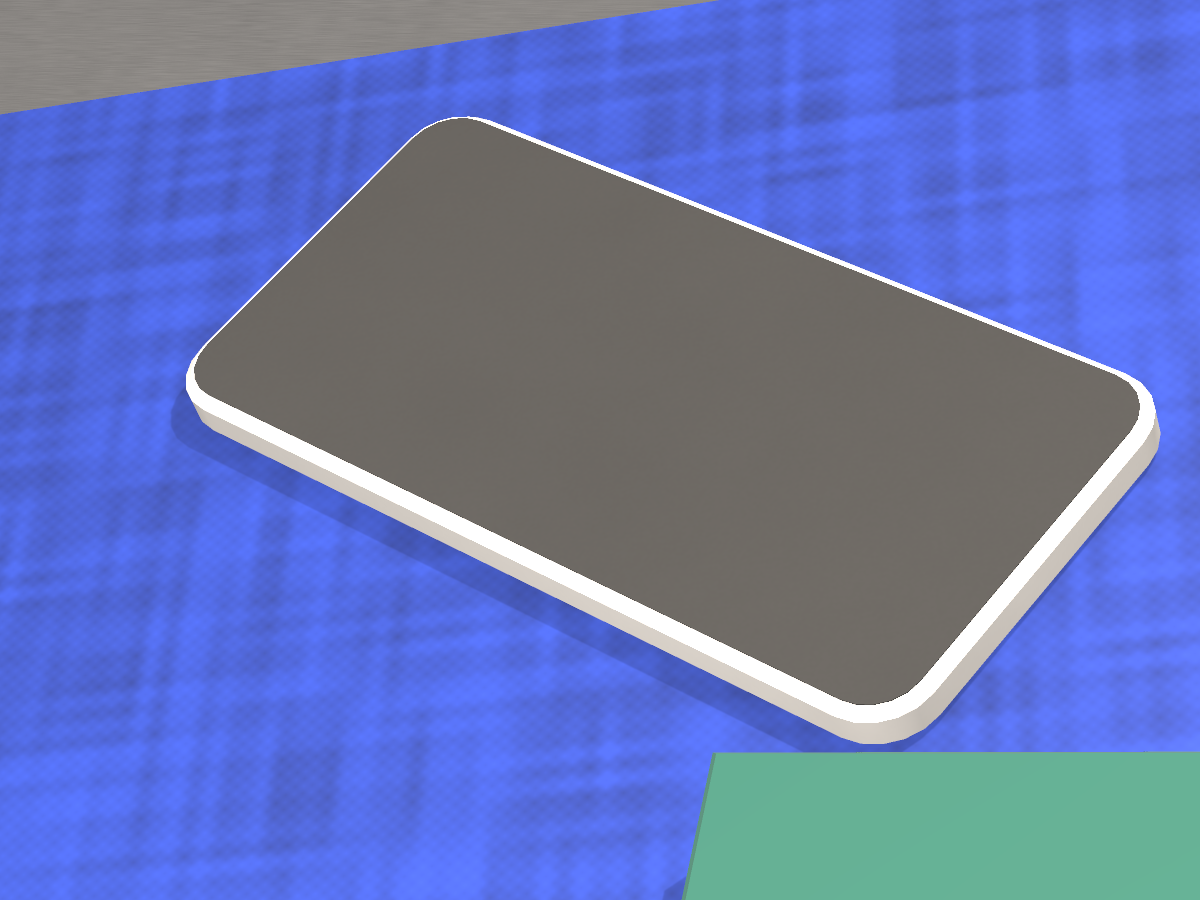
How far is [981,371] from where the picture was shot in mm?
588

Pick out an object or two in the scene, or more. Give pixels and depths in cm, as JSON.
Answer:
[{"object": "phone", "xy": [681, 422], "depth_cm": 59.7}]

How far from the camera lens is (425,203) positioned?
645mm

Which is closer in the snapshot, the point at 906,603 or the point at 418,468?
the point at 906,603

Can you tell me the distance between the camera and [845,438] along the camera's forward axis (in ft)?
1.92

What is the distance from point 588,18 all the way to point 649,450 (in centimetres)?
147.2

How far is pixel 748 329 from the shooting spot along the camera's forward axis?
0.61 m

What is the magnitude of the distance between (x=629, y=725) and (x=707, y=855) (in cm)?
4.9

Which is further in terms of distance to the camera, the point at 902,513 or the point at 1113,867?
the point at 902,513

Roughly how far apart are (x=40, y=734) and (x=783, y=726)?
11.9cm

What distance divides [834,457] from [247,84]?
160 millimetres

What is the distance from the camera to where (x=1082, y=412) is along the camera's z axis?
0.58 meters

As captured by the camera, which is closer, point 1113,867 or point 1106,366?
point 1113,867

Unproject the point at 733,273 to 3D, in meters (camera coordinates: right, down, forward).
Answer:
(0.021, -0.028, 0.616)

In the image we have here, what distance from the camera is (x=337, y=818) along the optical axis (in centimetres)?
57.2

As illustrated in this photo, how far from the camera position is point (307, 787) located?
57.8cm

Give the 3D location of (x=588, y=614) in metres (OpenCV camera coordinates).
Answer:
(-0.002, 0.025, 0.586)

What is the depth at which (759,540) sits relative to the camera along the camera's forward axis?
22.68 inches
